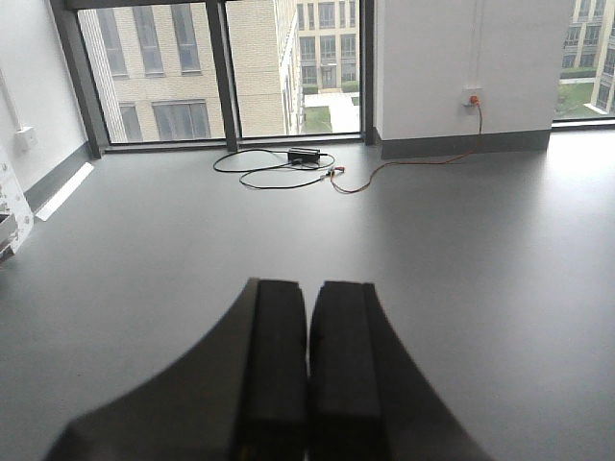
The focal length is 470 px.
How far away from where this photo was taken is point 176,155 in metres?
2.957

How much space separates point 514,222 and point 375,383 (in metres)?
2.061

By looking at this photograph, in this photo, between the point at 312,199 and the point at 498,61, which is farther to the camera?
the point at 498,61

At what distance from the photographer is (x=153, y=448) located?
2.53 inches

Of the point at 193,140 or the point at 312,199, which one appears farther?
the point at 193,140

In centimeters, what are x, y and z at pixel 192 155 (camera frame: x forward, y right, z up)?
(289.1, -62.0, 33.1)

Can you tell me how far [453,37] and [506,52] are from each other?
0.997 ft

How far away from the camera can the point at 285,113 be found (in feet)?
10.694

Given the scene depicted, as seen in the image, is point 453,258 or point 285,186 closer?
point 453,258

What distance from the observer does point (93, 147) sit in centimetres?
310.8

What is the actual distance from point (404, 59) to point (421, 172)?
2.258 feet

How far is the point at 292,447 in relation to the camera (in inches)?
3.15

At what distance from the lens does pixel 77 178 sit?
9.049 feet

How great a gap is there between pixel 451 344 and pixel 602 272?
65.0cm

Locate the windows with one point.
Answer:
(150,43)

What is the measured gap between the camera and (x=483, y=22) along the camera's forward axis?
2682 mm

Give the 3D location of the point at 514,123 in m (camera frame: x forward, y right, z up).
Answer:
(2.768, 1.268, 0.499)

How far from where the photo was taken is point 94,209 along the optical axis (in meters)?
2.394
